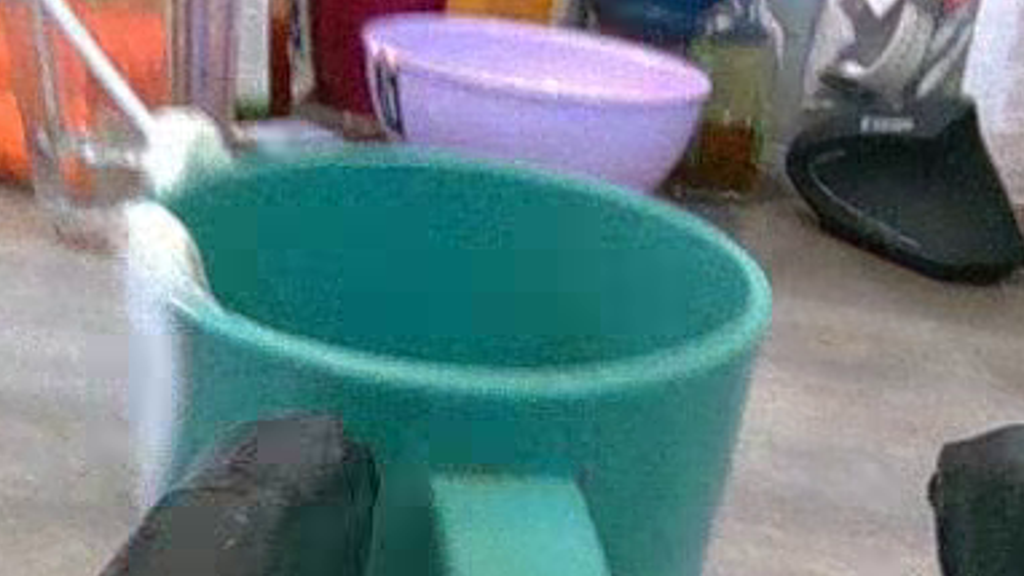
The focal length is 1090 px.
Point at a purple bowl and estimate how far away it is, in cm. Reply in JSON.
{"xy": [604, 108], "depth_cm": 40.0}
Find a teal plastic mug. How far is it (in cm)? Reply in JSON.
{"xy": [395, 304], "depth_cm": 17.7}
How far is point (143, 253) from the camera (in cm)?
11.5
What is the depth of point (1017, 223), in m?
0.48
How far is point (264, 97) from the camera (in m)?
0.50
